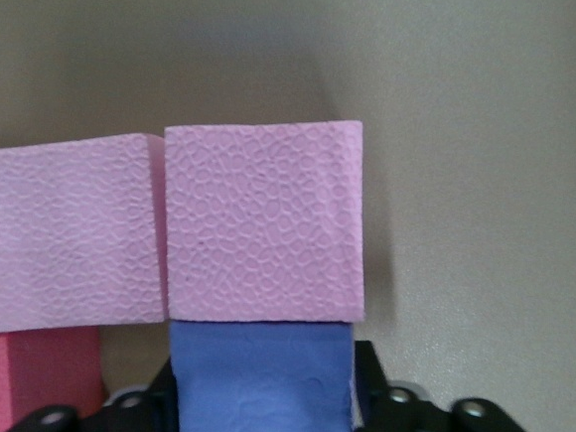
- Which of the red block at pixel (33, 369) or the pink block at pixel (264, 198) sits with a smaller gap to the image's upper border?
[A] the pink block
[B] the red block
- [A] the pink block
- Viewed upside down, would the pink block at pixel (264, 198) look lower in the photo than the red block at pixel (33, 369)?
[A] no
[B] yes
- [B] yes
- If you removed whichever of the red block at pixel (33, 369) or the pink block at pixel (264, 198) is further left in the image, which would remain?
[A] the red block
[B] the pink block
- [B] the pink block
